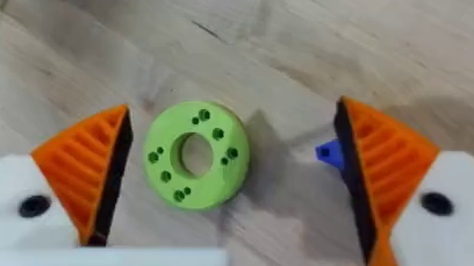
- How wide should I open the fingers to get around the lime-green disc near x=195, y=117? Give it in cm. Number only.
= 9.0
